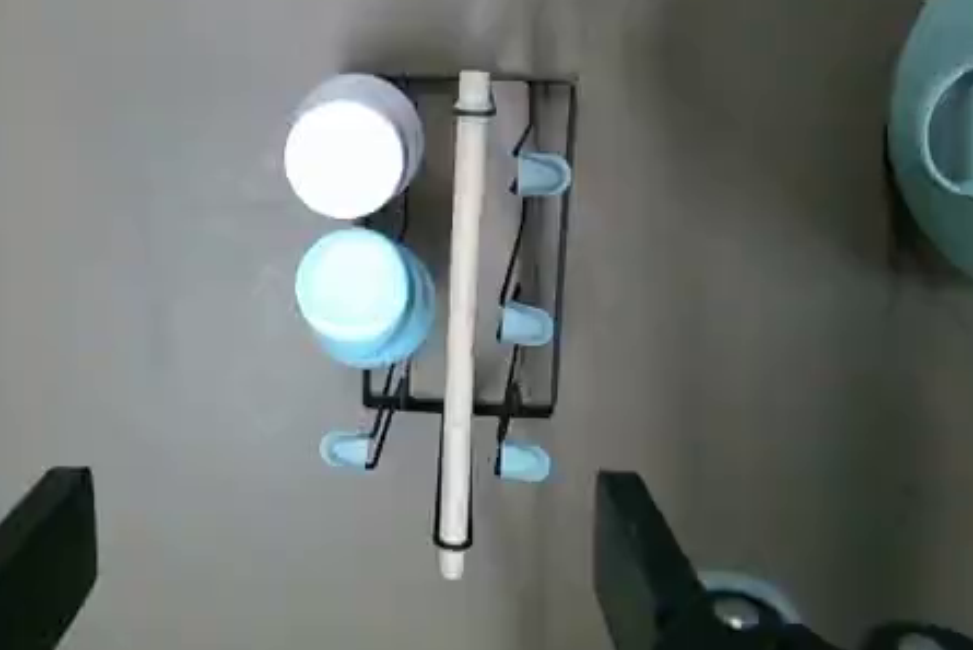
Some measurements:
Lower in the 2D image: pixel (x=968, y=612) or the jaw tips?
pixel (x=968, y=612)

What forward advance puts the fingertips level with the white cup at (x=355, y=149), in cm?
roughly 25.4 cm

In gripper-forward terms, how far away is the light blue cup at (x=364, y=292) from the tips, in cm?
roughly 26.3 cm

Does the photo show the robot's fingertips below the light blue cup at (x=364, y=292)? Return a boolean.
true

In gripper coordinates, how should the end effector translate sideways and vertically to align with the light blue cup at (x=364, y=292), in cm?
left by 1.2 cm and down by 2.5 cm

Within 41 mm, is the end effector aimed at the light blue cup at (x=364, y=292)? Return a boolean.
true

